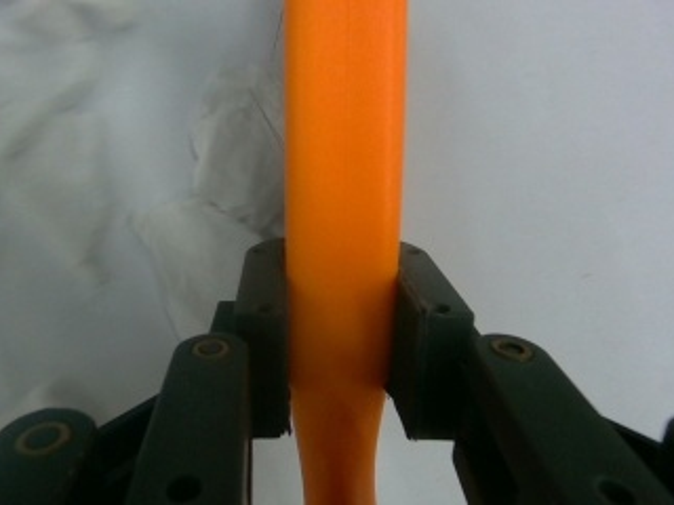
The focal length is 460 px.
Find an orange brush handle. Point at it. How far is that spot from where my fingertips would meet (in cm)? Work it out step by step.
Where the fingertips would meet: pixel (328, 278), depth ≈ 11.2 cm
Orange brush handle: pixel (346, 34), depth ≈ 7.8 cm
Forward = object depth - fingertip depth = 7.8 - 11.2 = -3.4 cm
Right of the fingertips ≈ 0.0 cm
Down from the fingertips ≈ -4.4 cm
Total distance = √(forward² + right² + down²) = √((-3.4)² + 0.0² + (-4.4)²) = 5.6 cm
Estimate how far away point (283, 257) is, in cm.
10.1
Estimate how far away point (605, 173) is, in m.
0.18
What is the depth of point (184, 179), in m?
0.15
